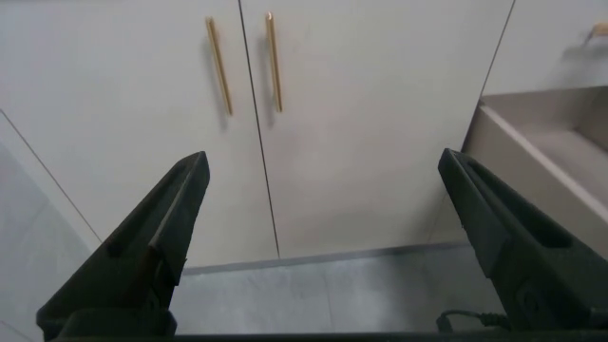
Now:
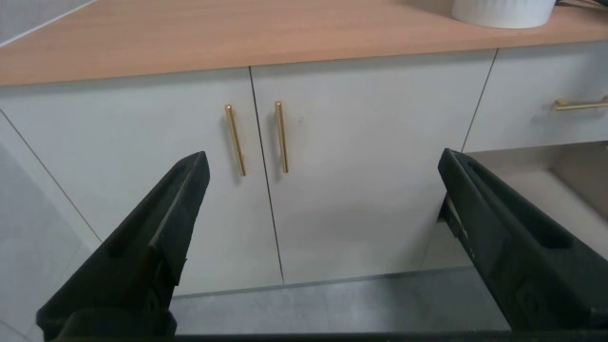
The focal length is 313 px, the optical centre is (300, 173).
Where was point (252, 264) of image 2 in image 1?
[243, 233]
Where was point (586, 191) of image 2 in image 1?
out of view
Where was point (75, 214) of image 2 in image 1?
[36, 164]
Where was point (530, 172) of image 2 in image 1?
[553, 131]
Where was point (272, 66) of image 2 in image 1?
out of view
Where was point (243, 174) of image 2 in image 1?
[230, 113]
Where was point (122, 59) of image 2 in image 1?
out of view
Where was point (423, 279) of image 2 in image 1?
[432, 257]
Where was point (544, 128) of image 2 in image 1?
[577, 66]
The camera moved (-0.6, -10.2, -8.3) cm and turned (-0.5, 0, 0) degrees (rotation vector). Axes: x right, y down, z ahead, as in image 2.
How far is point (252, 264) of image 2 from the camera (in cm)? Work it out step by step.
Same point in image 1: (243, 233)
Lens distortion: small
Without the rotation = (243, 233) rotated by (0.5, 0, 0) degrees = (243, 230)
Parallax in y = 230 - 264 = -34 px
Pixels from centre = 230 - 173 = 57 px
Depth = (focal length * move down - pixels from centre * move ahead) / parallax = (313 * (-10.2) - 57 * (-8.3)) / (-34) = (-3192.6 - (-473.1)) / (-34) = -2719.5 / (-34) = 80.0 cm
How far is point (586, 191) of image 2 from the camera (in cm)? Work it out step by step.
Same point in image 1: out of view, so can't triangulate
Depth by eye ~ 73.4 cm
